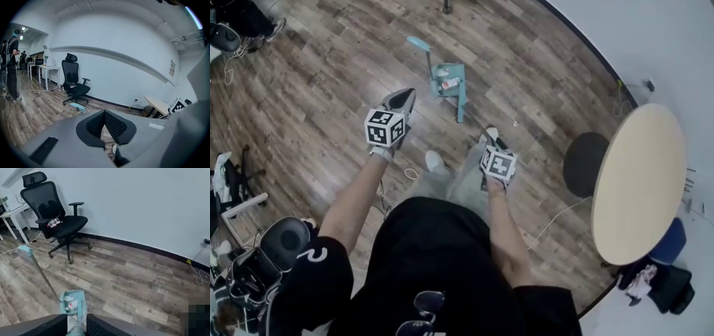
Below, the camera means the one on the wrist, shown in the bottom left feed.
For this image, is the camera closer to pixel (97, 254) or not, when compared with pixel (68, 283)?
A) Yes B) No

B

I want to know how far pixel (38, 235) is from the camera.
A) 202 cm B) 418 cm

A

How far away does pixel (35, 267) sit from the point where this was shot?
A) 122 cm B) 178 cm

A

